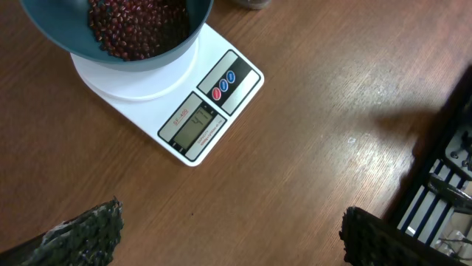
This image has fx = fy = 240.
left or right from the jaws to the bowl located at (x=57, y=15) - left
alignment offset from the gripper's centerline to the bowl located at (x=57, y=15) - left by 0.175 metres, up by 0.073 metres
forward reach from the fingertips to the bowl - 0.189 metres
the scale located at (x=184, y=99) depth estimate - 0.289 metres
